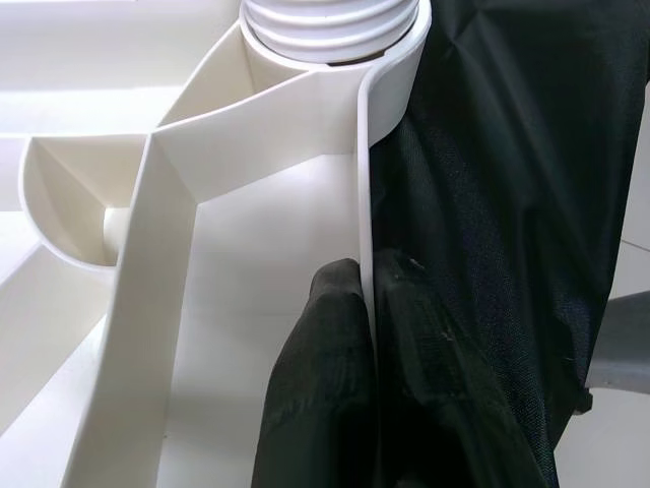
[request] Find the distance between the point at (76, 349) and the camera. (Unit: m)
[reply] 0.137
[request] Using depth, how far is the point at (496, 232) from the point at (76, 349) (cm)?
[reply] 14.3
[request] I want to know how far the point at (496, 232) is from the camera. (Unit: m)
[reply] 0.127
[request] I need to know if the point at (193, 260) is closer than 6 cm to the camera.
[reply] Nope.
